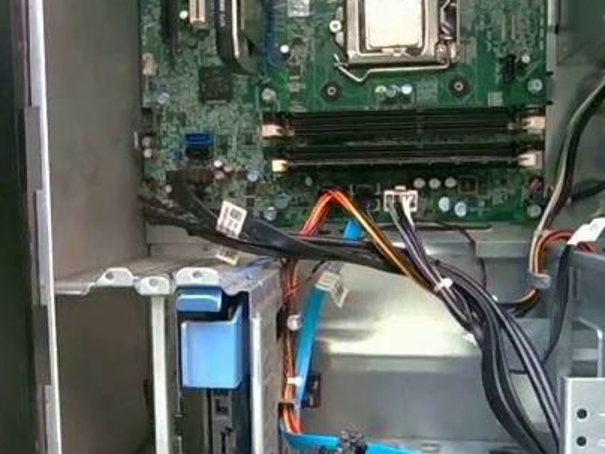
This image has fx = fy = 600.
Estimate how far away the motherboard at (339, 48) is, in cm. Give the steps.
Real size ≈ 24.2 cm
Edge pixels: (143, 48), (545, 48)
Apparent size = 545 − 143 = 402 px
Distance from the camera = focal length × real size / apparent size = 600 × 24.2 / 402 = 36.1 cm
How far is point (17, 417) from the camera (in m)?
0.227
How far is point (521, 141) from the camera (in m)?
0.332
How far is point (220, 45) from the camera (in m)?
0.297
